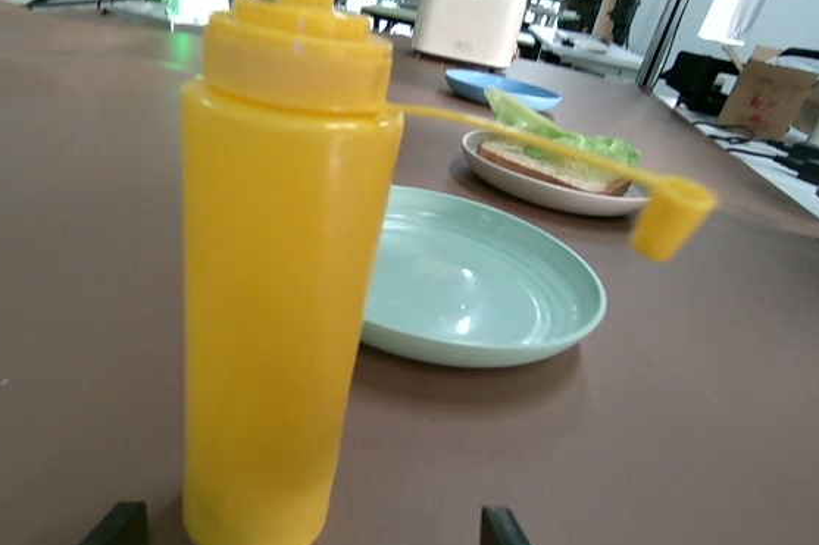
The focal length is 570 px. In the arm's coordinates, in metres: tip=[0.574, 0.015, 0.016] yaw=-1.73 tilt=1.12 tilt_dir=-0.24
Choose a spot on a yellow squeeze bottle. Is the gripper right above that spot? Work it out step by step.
Yellow squeeze bottle: pixel (291, 132)
Spot straight below the gripper: (318, 517)
Error right in the picture ≈ -0.017 m
Error up in the picture ≈ -0.002 m
Picture right, in the arm's axes = (cos(yaw), sin(yaw)) = (cos(-1.73), sin(-1.73)) = (-0.159, -0.987)
Picture up, in the arm's axes = (-sin(yaw), cos(yaw)) = (0.987, -0.159)
Move = error right × picture right + error up × picture up = -0.017 × (-0.159, -0.987) + (-0.002) × (0.987, -0.159) = (0.001, 0.017) m
Target = tip + move = (0.574, 0.015) + (0.001, 0.017) = (0.575, 0.032) m
Distance to move = √(0.001² + 0.017²) = 0.017 m
Lined up (within 0.02 m)? 0.017 < 0.02, so yes
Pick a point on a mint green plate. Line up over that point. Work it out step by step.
Mint green plate: pixel (475, 287)
Spot straight below the gripper: (318, 517)
Error right in the picture ≈ 0.091 m
Error up in the picture ≈ 0.190 m
Picture right, in the arm's axes = (cos(yaw), sin(yaw)) = (cos(-1.73), sin(-1.73)) = (-0.159, -0.987)
Picture up, in the arm's axes = (-sin(yaw), cos(yaw)) = (0.987, -0.159)
Move = error right × picture right + error up × picture up = 0.091 × (-0.159, -0.987) + 0.190 × (0.987, -0.159) = (0.173, -0.120) m
Target = tip + move = (0.574, 0.015) + (0.173, -0.120) = (0.747, -0.105) m
Distance to move = √(0.173² + (-0.120)²) = 0.211 m
Lined up already (within 0.02 m)? 0.211 ≥ 0.02, so no
